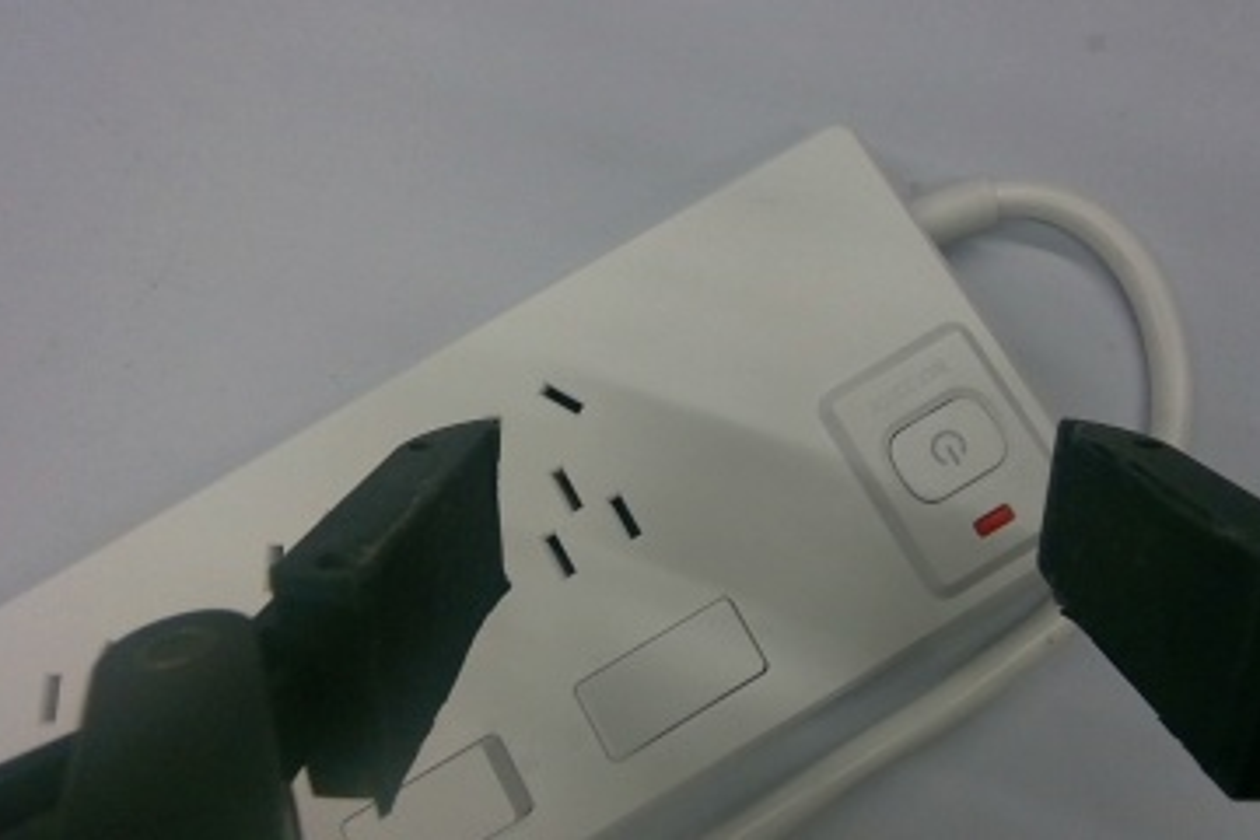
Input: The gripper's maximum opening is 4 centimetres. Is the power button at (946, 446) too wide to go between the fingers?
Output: No.
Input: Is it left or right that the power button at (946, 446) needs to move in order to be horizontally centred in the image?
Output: Left.
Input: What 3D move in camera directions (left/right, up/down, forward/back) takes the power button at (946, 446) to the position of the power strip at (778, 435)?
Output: 2.7 centimetres to the left, then 0.2 centimetres up, then 0.4 centimetres forward.
